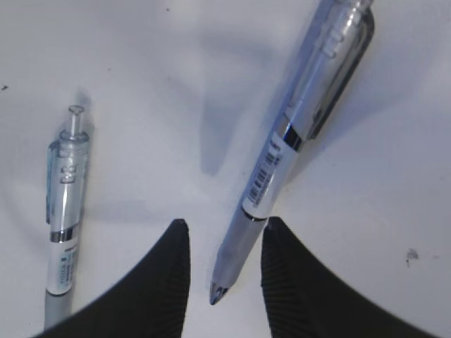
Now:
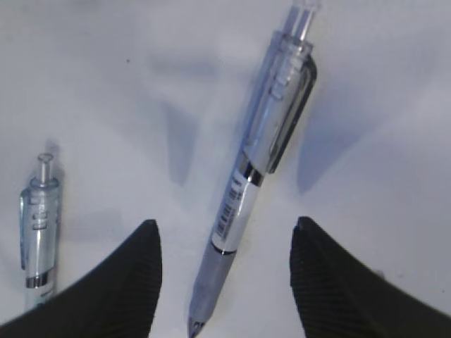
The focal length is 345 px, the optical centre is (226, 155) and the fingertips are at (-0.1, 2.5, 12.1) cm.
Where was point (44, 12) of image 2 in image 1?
out of view
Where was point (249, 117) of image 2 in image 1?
[293, 77]
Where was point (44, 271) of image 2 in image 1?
[69, 226]
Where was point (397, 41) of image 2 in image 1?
out of view
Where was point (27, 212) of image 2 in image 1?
[55, 165]
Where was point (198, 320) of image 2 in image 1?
[222, 285]
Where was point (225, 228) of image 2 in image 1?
[258, 194]
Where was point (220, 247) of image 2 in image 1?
[250, 213]
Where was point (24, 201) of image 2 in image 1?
[52, 153]
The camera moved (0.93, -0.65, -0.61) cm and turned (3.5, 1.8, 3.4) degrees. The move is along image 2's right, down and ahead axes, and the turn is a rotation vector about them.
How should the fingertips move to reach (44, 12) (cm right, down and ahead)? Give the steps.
Same point in image 1: out of view, so can't triangulate
Depth ≈ 11.9 cm
Right of the camera = (x - centre x) * depth / focal length = (44 - 226) * 11.9 / 345 = -6.3 cm
Down from the camera = (y - centre y) * depth / focal length = (12 - 155) * 11.9 / 345 = -4.9 cm
Offset = (right, down, depth) - fingertips = (-6.3, -4.9, 11.9) - (-0.1, 2.5, 12.1) = (-6.2, -7.4, -0.2) cm
If I closed now, would that point be between the fingertips? no
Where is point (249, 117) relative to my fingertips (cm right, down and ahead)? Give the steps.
Same point in image 1: (293, 77)
Lens distortion: small
With the camera's turn undone = (293, 77) rotated by (-3.5, -1.8, -3.4) degrees = (277, 96)
Disparity in x = 277 - 249 = 28 px
Pixels from centre = 277 - 226 = 51 px
Depth = (focal length * move right - pixels from centre * move ahead) / disparity = (345 * 0.93 - 51 * (-0.61)) / 28 = (320.85 - (-31.11)) / 28 = 351.96 / 28 = 12.6 cm
Right of the camera = (x - centre x) * depth / focal length = (249 - 226) * 12.6 / 345 = 0.8 cm
Down from the camera = (y - centre y) * depth / focal length = (117 - 155) * 12.6 / 345 = -1.4 cm
Offset = (right, down, depth) - fingertips = (0.8, -1.4, 12.6) - (-0.1, 2.5, 12.1) = (0.9, -3.9, 0.5) cm
If I closed now, would that point be between the fingertips? no
